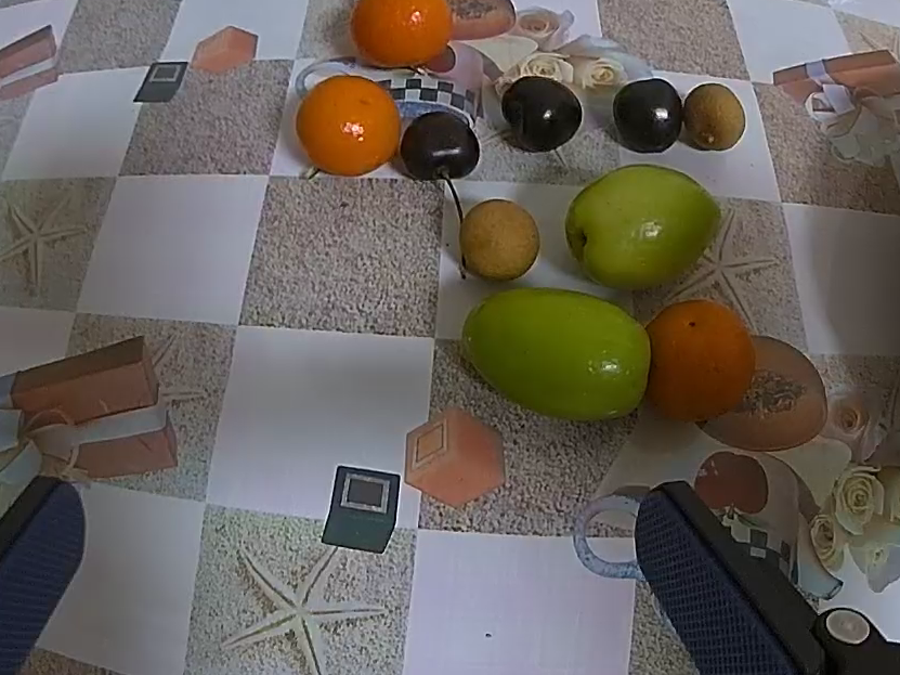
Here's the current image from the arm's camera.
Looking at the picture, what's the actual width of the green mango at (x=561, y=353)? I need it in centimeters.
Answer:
3.5 centimetres
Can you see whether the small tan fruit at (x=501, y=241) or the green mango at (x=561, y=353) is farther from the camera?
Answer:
the small tan fruit
